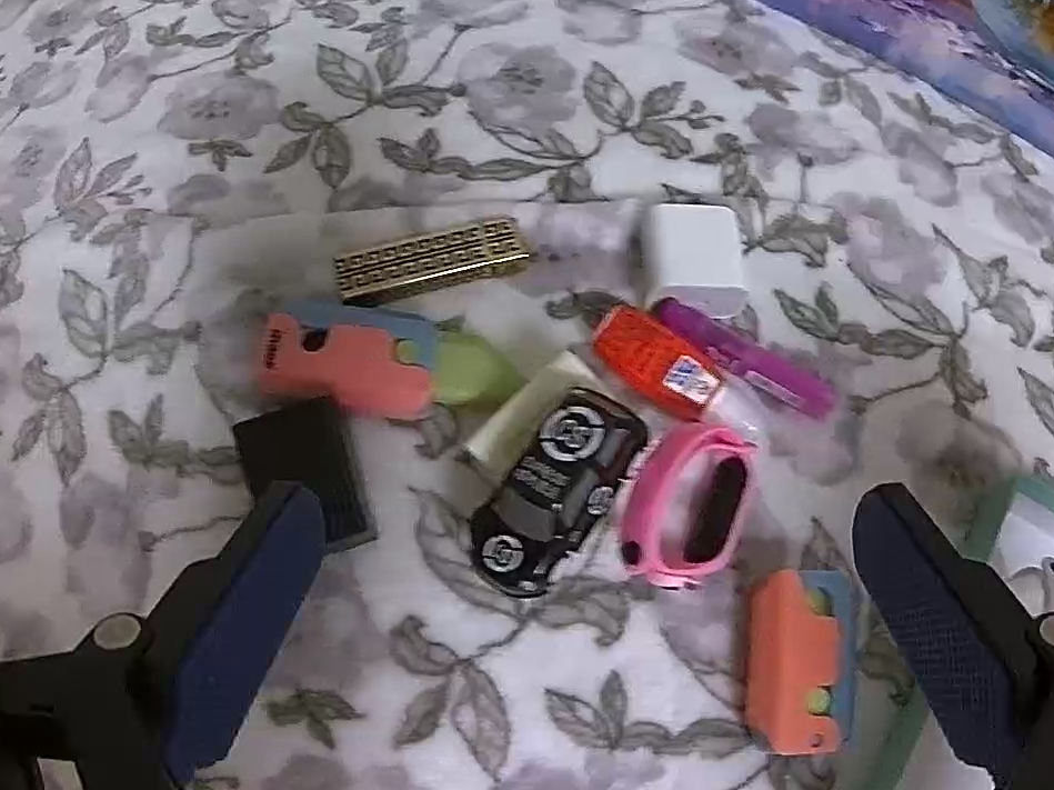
Give the true size of the car near column 589, row 441 along its longest axis. Use cm. Answer: 7.0cm
